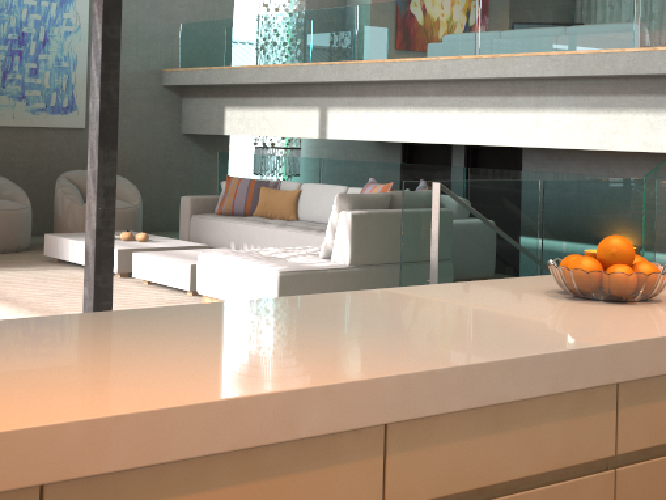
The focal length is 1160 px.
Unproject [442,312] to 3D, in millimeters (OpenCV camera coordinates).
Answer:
(247, 137, 2635)

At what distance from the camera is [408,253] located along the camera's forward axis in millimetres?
7703

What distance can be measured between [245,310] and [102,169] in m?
4.08

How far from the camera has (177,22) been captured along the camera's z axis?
13.9 metres

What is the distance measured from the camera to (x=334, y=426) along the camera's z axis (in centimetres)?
189

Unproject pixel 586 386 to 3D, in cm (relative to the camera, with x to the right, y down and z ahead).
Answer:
(49, 26, 227)

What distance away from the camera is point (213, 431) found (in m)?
1.74

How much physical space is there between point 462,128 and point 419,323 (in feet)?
26.3

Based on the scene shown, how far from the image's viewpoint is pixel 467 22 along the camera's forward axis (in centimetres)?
1008

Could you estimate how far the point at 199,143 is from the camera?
46.9 ft

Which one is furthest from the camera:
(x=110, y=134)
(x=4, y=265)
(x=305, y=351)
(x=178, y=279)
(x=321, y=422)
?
(x=4, y=265)

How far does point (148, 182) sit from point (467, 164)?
3907 mm

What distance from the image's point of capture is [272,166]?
13494 mm

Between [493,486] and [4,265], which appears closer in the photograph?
[493,486]

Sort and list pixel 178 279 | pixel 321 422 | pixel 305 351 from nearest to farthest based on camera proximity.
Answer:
pixel 321 422 < pixel 305 351 < pixel 178 279

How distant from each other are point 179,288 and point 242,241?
207 cm

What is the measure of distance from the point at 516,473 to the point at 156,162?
12091 mm

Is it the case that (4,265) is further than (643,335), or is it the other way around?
(4,265)

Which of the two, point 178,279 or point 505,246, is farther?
point 178,279

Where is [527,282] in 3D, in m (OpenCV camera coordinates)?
(0.53, 0.08, 3.21)

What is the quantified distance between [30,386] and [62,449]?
222 mm

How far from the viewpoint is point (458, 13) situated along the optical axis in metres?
10.2

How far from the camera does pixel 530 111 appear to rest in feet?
31.8
